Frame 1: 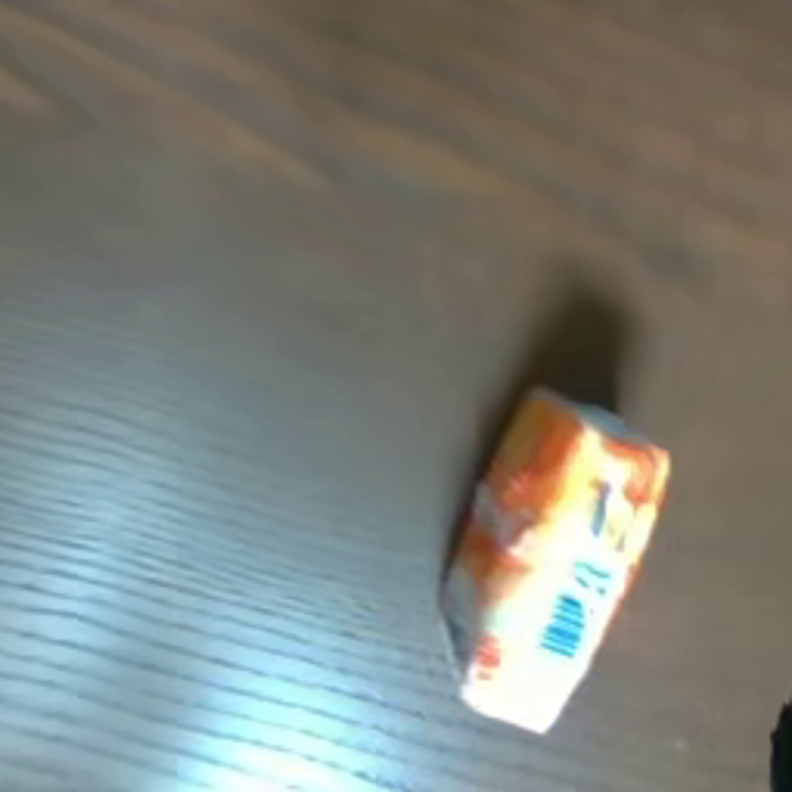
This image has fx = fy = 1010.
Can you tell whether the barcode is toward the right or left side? Right.
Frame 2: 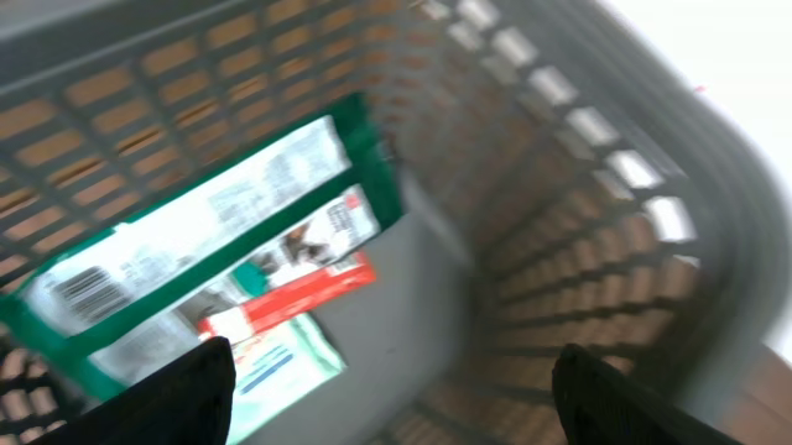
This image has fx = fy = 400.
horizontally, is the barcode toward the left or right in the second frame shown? Left.
